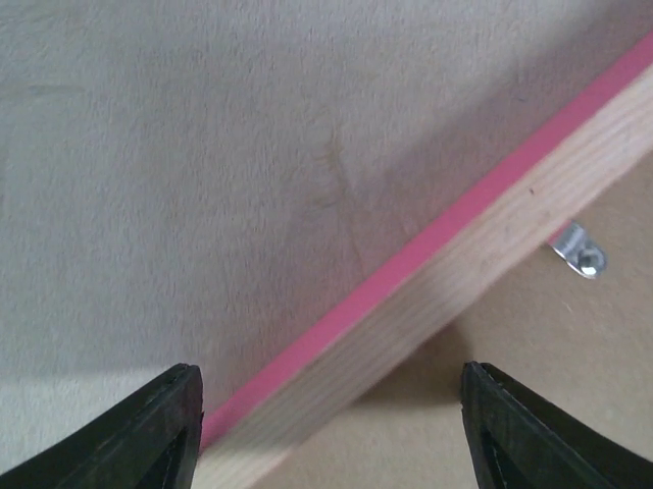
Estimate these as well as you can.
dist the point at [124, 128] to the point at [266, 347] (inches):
2.6
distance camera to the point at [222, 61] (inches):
3.7
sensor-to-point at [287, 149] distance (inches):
3.9
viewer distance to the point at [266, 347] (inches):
4.2
